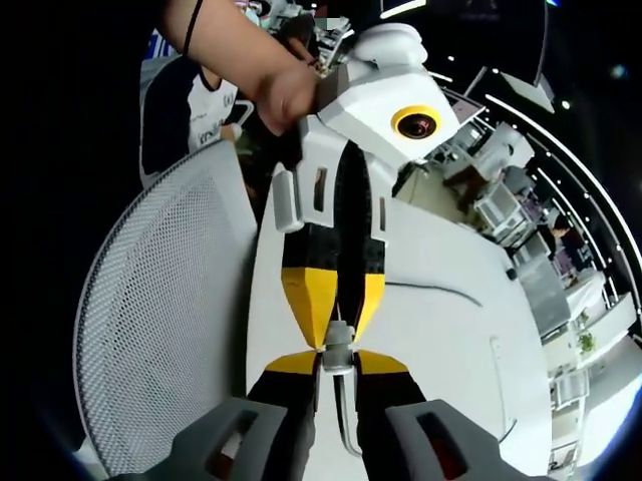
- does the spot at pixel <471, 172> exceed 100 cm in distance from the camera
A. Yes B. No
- A
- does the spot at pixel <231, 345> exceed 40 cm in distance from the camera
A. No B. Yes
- A
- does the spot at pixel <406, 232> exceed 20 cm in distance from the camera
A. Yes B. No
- A
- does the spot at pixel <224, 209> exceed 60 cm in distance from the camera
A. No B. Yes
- A
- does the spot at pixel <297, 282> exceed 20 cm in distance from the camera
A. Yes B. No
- B
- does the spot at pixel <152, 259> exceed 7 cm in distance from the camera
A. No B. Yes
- B
